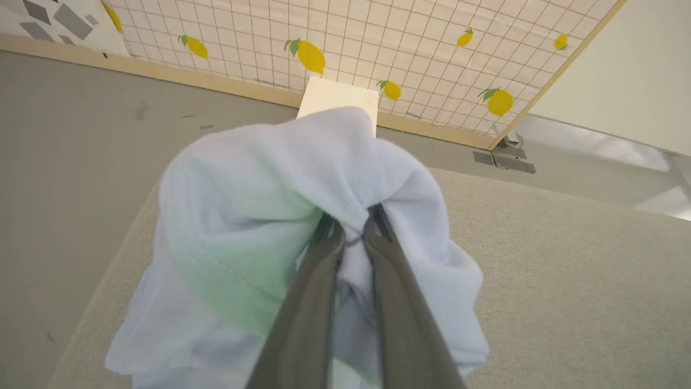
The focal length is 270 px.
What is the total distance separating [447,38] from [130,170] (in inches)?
36.46

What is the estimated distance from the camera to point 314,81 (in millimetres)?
816

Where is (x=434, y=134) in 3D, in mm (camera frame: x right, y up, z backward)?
(328, 183, -951)

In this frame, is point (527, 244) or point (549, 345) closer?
point (549, 345)

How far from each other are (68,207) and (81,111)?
1.166ft

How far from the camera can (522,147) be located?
1.050 metres

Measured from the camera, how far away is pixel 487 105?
32.49 inches

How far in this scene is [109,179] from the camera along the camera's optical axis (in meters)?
0.695

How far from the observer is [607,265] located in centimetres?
34.7

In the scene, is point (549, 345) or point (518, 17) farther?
point (518, 17)

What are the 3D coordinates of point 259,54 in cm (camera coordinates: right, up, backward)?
(-24.8, 38.5, -77.8)

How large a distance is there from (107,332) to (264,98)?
81.0cm

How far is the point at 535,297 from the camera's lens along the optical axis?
299mm

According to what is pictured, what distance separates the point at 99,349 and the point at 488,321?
378mm

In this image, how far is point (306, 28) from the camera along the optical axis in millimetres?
698

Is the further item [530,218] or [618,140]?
[618,140]

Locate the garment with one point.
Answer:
[259, 227]

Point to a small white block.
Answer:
(337, 100)

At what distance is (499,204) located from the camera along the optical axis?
0.379 metres
